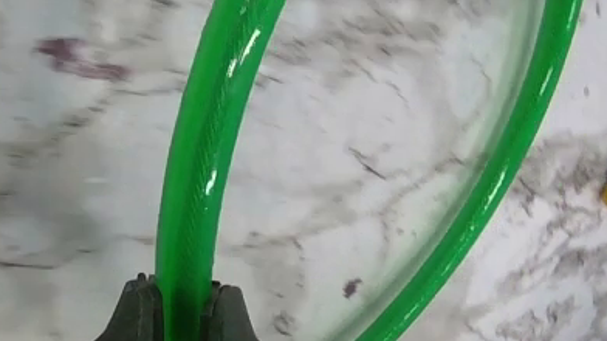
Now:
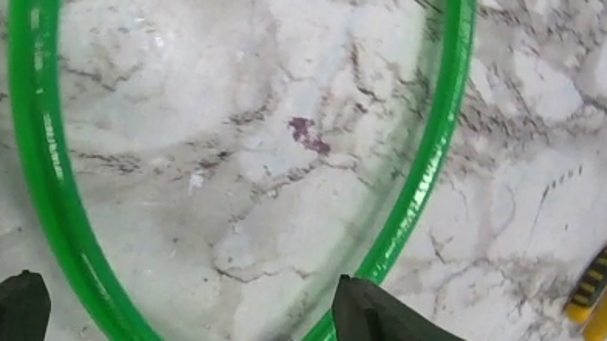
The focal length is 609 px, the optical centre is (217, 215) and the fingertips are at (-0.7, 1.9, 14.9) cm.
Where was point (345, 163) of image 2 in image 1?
[165, 85]
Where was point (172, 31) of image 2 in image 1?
out of view
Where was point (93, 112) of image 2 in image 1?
out of view
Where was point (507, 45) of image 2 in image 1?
out of view
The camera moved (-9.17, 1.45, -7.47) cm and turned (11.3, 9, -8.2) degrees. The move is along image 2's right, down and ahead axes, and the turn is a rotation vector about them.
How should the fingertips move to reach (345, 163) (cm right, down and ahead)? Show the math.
Same point in image 1: (165, 85)
Lens distortion: small
Without the rotation = (165, 85) rotated by (-11.3, -9, 8.2) degrees = (80, 192)
Disparity in x = 80 - 345 = -265 px
Pixels from centre = 80 - 217 = -137 px
Depth = (focal length · move right - pixels from centre · move ahead) / disparity = (609 · (-9.17) - (-137) · (-7.47)) / (-265) = (-5584.53 - 1023.39) / (-265) = -6607.92 / (-265) = 24.9 cm
Right of the camera = (x - centre x) · depth / focal length = (345 - 217) · 24.9 / 609 = 5.2 cm
Down from the camera = (y - centre y) · depth / focal length = (163 - 215) · 24.9 / 609 = -2.1 cm
From the fingertips = (right, down, depth) - fingertips = (5.2, -2.1, 24.9) - (-0.7, 1.9, 14.9) = (5.9, -4.0, 10.0) cm
Between the fingers? no
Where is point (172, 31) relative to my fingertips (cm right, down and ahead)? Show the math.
Same point in image 1: out of view, so can't triangulate
Estimated depth ≈ 18.8 cm
Right of the camera = (x - centre x) · depth / focal length = (172 - 217) · 18.8 / 609 = -1.4 cm
Down from the camera = (y - centre y) · depth / focal length = (31 - 215) · 18.8 / 609 = -5.7 cm
From the fingertips = (right, down, depth) - fingertips = (-1.4, -5.7, 18.8) - (-0.7, 1.9, 14.9) = (-0.7, -7.6, 3.9) cm
Between the fingers? no
